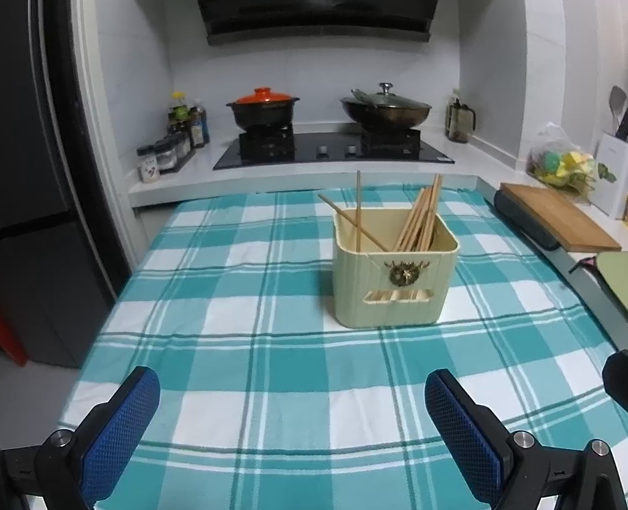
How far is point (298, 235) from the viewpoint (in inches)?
25.53

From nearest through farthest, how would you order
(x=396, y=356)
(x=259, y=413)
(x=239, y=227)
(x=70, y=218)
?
(x=259, y=413)
(x=396, y=356)
(x=239, y=227)
(x=70, y=218)

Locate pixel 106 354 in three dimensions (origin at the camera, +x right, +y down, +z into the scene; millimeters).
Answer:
(-306, 143, 381)

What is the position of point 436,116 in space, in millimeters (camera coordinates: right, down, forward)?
(567, -638, 1285)

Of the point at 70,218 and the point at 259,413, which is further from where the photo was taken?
the point at 70,218

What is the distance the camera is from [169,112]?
42.94 inches

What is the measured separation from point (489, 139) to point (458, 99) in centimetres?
24.1

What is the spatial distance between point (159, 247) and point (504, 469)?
69.8 centimetres

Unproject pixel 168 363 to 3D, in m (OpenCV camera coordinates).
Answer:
(-0.195, 0.143, 0.377)

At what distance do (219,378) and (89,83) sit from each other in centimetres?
76.5

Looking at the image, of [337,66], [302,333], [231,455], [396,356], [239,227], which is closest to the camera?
[231,455]

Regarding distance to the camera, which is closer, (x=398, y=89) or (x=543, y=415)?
(x=543, y=415)

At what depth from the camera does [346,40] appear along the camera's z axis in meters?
1.096

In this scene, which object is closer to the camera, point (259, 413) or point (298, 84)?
point (259, 413)

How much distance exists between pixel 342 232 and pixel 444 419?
381 mm

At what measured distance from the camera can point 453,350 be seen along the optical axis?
0.390 meters

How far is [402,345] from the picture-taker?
1.320ft

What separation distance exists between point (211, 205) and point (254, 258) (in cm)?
29.6

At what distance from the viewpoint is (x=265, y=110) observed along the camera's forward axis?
0.937m

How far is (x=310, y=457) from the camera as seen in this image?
0.904ft

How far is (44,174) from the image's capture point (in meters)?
0.668

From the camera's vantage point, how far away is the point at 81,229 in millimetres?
773

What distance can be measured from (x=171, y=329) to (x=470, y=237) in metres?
0.610
